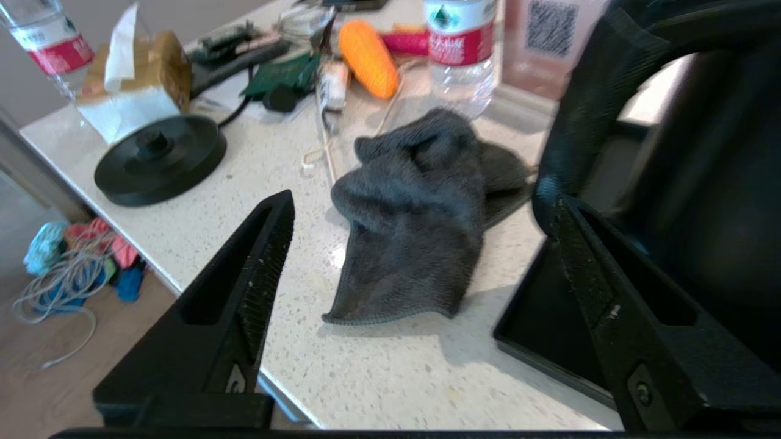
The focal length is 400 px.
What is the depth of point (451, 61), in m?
0.36
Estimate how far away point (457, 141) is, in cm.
29.8
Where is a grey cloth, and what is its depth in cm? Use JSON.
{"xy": [421, 219], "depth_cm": 29.8}
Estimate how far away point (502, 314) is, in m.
0.24
